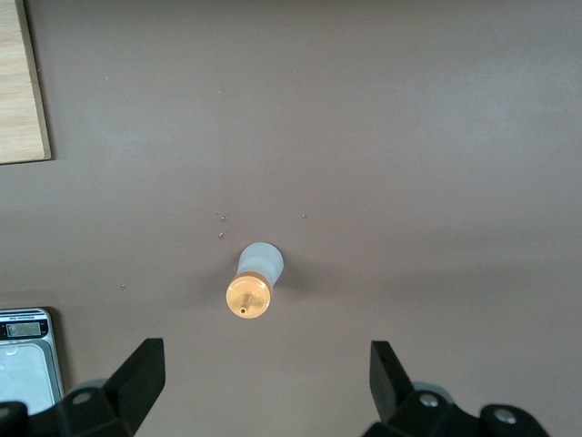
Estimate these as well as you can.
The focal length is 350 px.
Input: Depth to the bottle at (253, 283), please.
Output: roughly 411 millimeters
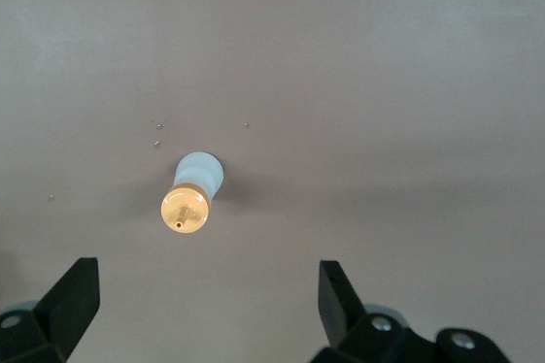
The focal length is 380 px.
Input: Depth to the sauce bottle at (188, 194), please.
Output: roughly 411 millimeters
